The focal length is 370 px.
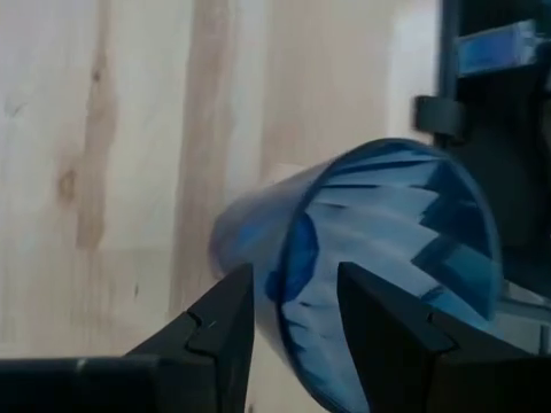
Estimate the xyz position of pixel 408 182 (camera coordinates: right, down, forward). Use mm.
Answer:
(50, -9, 142)

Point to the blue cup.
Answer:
[371, 258]

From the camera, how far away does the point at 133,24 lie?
7.30 inches

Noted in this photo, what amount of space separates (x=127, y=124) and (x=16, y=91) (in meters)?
0.050

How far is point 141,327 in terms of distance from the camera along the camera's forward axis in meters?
0.187

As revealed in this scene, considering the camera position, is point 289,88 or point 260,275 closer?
point 260,275

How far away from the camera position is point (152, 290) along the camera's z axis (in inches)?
7.46

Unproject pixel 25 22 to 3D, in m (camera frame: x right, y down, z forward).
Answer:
(-0.115, -0.085, 0.165)

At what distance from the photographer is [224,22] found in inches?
8.12

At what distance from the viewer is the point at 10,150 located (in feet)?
0.532

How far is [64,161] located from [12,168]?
0.022m

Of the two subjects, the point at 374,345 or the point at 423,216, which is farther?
the point at 423,216

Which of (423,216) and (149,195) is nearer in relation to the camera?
(423,216)

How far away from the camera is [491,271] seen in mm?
133

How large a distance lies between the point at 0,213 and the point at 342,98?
19.9cm

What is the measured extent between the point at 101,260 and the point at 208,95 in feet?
0.337

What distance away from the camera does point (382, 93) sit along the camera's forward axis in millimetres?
255

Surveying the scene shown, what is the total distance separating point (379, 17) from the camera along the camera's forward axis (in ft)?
0.832
